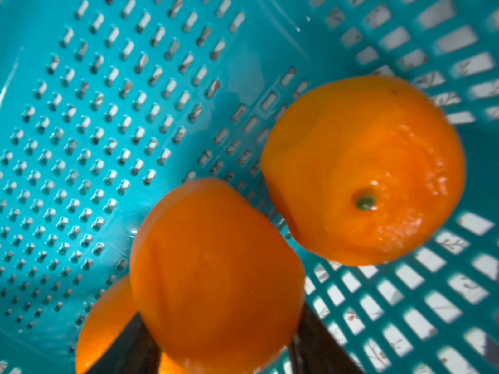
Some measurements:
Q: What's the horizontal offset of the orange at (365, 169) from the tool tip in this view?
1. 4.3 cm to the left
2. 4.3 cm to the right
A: 2
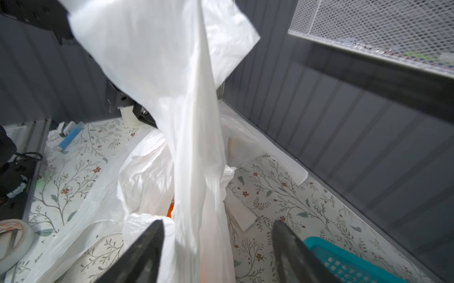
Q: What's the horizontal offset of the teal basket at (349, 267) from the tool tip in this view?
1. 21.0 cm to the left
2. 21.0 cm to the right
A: 2
